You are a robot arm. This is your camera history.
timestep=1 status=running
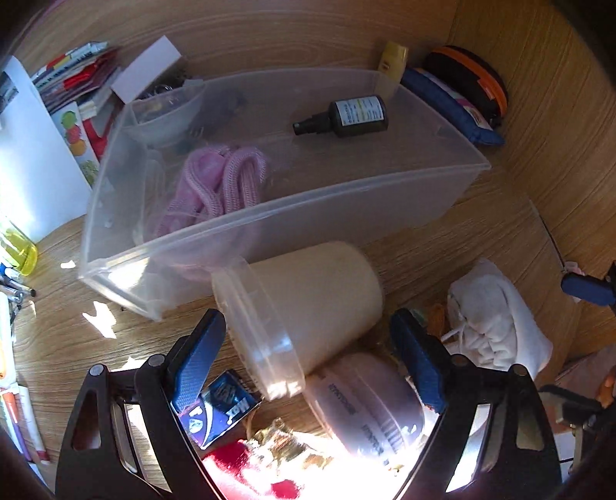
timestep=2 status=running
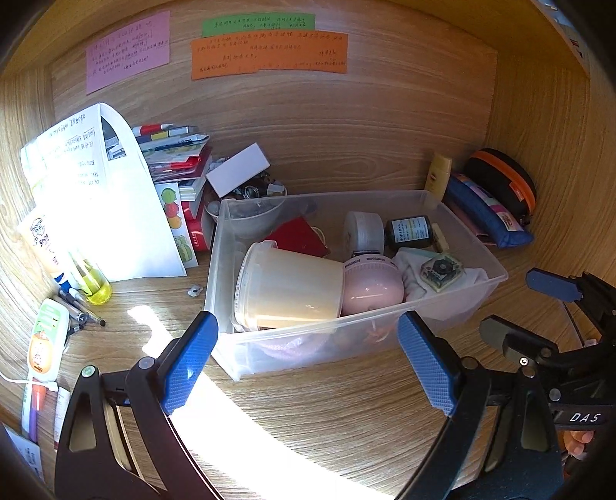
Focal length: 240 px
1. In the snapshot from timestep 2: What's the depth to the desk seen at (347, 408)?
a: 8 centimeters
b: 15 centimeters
b: 15 centimeters
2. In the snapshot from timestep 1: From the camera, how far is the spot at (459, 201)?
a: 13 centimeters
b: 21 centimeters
b: 21 centimeters
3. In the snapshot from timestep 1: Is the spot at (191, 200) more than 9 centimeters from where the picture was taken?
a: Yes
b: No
a: Yes
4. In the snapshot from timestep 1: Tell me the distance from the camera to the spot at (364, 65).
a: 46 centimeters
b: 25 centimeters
b: 25 centimeters
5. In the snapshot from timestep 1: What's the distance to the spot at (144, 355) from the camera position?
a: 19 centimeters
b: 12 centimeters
b: 12 centimeters
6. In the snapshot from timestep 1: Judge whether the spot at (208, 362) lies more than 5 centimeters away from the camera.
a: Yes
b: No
a: Yes
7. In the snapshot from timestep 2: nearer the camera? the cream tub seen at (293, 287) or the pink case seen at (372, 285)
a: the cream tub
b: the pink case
a: the cream tub
